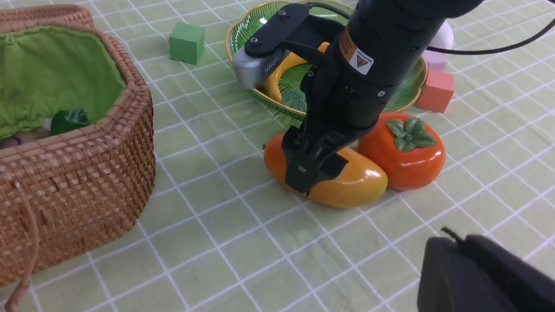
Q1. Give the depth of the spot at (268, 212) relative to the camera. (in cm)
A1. Depth: 46.5 cm.

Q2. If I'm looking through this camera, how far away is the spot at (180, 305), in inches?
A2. Around 15.2 in.

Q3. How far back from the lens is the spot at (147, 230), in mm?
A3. I'd estimate 428 mm.

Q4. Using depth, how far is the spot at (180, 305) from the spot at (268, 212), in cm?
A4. Around 12.3 cm.

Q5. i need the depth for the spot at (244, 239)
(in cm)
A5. Roughly 43.9 cm.

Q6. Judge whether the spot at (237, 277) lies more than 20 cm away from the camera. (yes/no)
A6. Yes.

